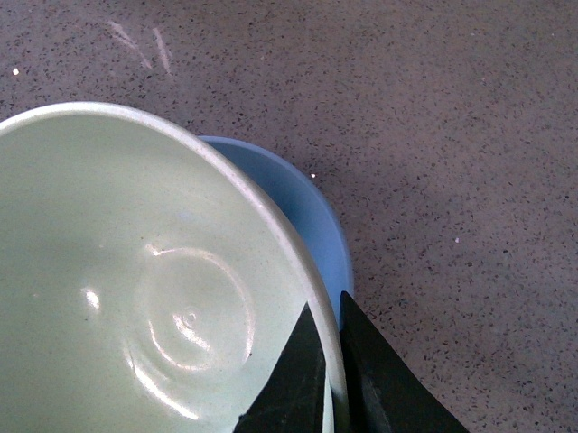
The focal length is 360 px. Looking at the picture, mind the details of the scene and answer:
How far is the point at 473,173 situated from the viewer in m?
0.232

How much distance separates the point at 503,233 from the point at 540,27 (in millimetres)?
162

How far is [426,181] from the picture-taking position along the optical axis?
229 mm

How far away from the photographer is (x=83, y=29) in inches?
9.31

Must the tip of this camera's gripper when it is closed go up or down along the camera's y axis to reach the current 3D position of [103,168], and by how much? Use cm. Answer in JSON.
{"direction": "up", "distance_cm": 3.9}

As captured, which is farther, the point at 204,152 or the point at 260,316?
the point at 260,316

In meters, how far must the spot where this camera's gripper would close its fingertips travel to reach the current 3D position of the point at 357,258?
0.119

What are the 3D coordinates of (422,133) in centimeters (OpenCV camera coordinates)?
(8.7, -5.8, 23.6)

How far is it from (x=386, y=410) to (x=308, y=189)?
0.111 metres

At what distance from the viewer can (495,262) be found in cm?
22.0

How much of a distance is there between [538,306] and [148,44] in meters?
0.299

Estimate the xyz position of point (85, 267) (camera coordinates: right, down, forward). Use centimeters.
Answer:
(-7.9, 1.8, 13.7)

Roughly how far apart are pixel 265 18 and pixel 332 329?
9.35 inches

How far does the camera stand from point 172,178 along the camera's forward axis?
115 mm

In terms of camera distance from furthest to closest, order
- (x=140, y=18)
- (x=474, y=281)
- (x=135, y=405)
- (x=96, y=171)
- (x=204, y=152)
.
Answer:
1. (x=140, y=18)
2. (x=474, y=281)
3. (x=135, y=405)
4. (x=96, y=171)
5. (x=204, y=152)

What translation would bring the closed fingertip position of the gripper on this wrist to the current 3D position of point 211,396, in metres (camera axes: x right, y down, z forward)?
(-0.037, 0.044, 0.035)

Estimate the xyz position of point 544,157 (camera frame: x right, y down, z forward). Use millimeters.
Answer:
(171, -43, 238)

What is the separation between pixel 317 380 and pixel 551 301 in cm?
21.7

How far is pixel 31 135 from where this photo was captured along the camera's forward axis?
9.3 centimetres

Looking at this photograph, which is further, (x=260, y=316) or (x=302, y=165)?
(x=302, y=165)

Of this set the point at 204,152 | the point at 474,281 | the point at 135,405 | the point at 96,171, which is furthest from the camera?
the point at 474,281

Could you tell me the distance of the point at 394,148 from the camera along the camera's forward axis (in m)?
0.232

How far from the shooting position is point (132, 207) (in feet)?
0.420

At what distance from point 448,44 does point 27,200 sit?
26.9 centimetres

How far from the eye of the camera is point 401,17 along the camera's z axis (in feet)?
0.838

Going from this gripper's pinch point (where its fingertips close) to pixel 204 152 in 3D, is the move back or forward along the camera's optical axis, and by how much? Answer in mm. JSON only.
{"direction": "back", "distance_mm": 26}

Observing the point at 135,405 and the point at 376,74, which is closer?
the point at 135,405
